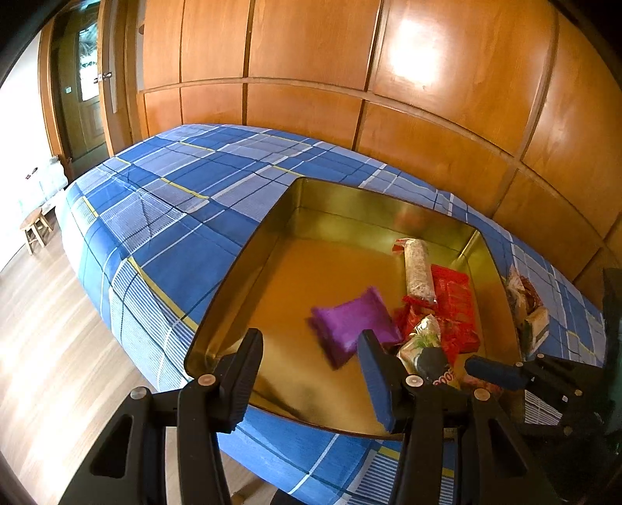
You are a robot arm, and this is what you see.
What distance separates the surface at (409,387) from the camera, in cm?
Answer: About 7.0 cm
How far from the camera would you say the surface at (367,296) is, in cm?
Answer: About 19.8 cm
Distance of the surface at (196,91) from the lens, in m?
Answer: About 0.631 m
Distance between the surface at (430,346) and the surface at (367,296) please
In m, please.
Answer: About 0.068 m
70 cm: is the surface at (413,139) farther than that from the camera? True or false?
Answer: False
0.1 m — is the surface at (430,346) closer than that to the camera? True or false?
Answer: False
